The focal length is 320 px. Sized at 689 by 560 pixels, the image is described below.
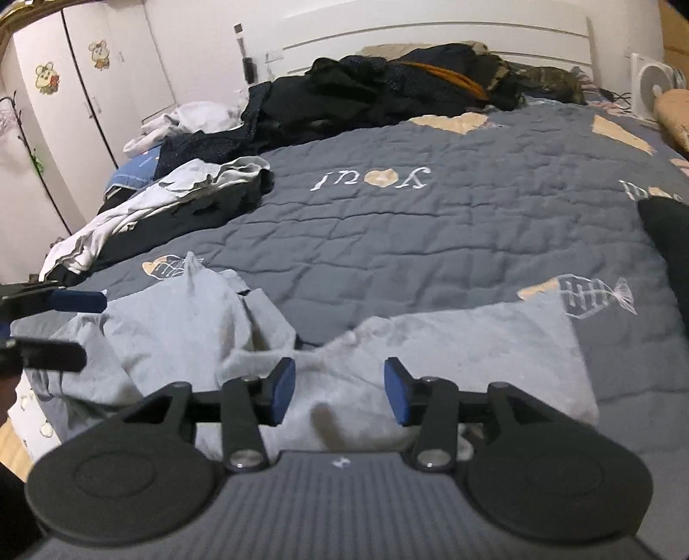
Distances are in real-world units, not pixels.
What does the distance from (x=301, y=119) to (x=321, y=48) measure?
1.186 metres

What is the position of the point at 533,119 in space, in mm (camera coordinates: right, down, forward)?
(527, -464, 666)

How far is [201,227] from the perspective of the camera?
51.5 cm

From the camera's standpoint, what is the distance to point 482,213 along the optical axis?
391 mm

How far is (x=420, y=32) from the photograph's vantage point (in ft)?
3.965

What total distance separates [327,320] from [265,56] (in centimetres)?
209.3

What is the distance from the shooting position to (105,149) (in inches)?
62.92

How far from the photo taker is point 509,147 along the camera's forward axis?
53.8cm

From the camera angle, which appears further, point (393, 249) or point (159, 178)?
point (159, 178)

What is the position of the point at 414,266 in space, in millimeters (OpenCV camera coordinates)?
(81, -25, 346)

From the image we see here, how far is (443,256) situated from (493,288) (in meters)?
0.073

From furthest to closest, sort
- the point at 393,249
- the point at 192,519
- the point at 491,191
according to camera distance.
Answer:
the point at 491,191 → the point at 393,249 → the point at 192,519

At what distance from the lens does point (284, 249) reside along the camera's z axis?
423 mm

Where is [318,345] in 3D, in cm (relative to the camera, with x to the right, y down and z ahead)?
(-2.1, 5.2, 29.6)

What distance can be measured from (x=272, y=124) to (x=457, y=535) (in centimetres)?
87.9

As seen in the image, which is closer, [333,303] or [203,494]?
[203,494]

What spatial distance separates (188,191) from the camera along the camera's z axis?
59.7cm

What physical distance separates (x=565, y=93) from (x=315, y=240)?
1.135 meters

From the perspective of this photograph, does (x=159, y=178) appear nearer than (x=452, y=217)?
No

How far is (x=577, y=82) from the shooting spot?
782 millimetres

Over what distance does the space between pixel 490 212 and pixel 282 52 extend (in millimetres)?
1875

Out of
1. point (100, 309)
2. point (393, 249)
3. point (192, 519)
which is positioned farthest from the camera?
point (393, 249)

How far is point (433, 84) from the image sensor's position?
0.745 meters
